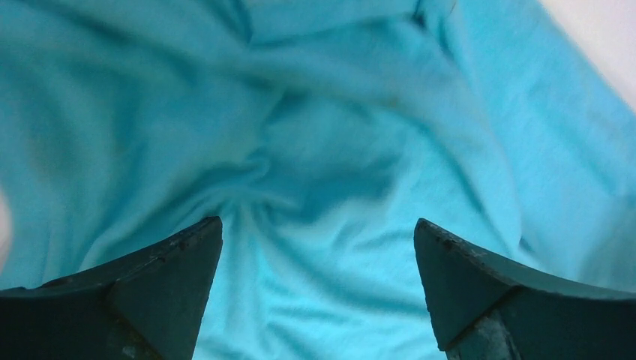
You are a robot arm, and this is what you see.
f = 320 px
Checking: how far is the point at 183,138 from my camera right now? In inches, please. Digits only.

5

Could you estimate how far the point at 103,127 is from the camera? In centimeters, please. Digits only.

13

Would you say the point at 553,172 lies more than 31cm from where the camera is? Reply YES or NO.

NO

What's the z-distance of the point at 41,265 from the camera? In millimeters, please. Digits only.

143

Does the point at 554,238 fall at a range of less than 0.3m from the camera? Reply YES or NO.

YES

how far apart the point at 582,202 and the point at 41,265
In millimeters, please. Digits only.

314

